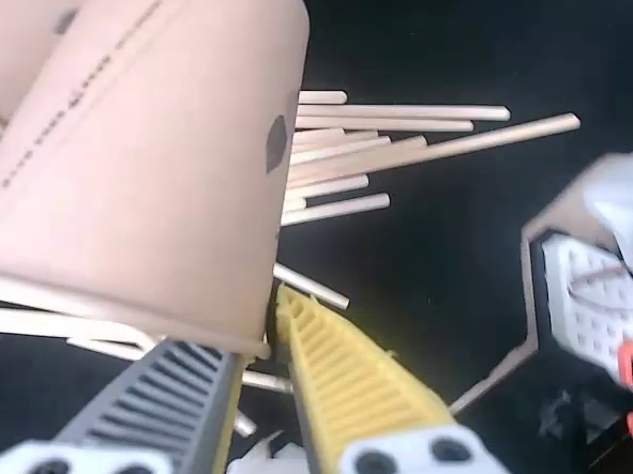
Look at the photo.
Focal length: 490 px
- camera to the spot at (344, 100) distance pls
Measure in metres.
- 0.258 m
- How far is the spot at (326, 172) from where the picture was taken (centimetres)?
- 25.9 cm
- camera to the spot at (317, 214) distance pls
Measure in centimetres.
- 26.0 cm
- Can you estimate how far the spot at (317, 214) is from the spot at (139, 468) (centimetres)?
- 19.5 cm
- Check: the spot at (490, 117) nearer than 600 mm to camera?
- Yep
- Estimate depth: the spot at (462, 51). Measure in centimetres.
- 26.1 cm
